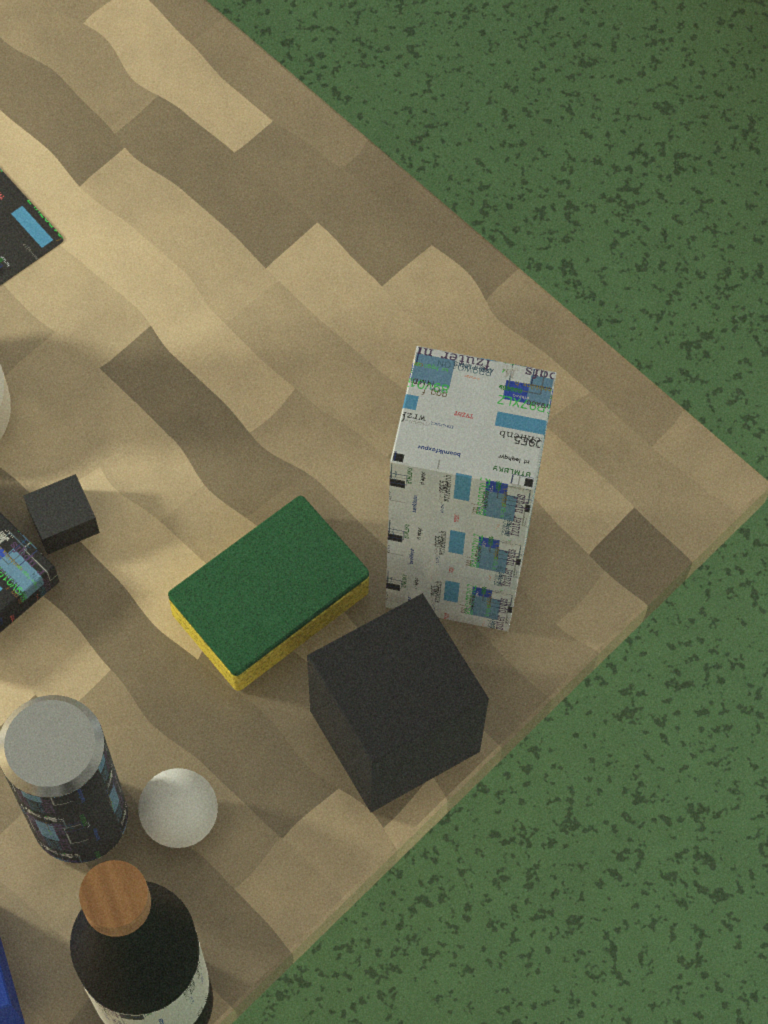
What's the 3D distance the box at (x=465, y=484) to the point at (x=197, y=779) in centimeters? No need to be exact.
23 centimeters
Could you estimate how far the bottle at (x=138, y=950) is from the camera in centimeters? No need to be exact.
101 centimeters
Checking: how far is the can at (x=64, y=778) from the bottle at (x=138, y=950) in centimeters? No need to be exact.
12 centimeters
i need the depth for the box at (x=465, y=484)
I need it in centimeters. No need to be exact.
110 centimeters
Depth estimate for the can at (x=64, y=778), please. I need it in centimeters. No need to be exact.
109 centimeters
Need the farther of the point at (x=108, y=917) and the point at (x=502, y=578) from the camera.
the point at (x=502, y=578)
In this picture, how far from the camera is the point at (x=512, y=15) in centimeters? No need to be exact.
250 centimeters
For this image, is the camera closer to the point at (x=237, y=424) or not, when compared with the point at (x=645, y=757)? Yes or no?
yes
